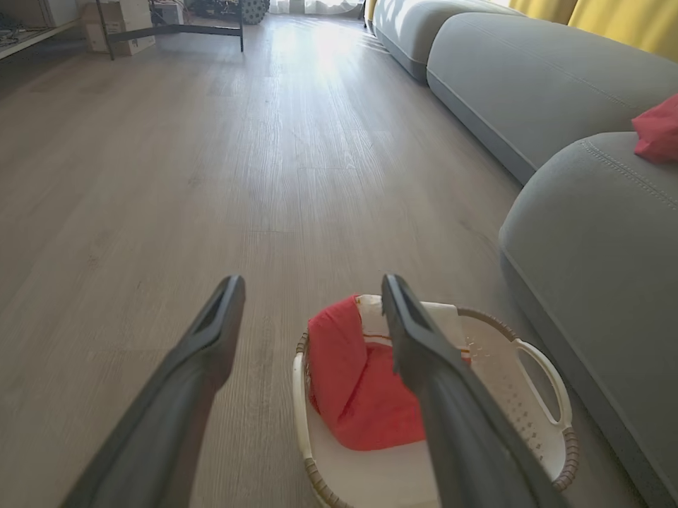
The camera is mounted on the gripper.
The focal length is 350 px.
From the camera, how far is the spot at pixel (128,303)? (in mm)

It's about 626 mm away.

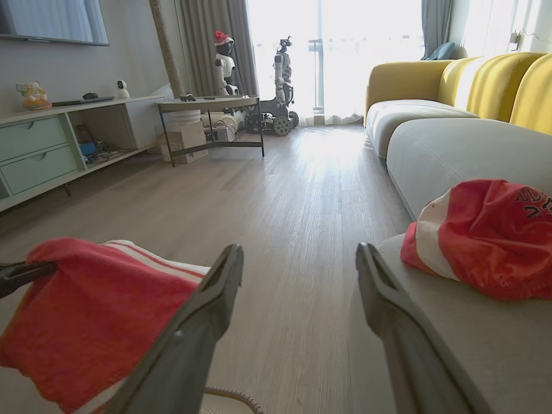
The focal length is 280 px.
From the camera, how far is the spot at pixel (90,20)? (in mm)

It's about 2158 mm away.

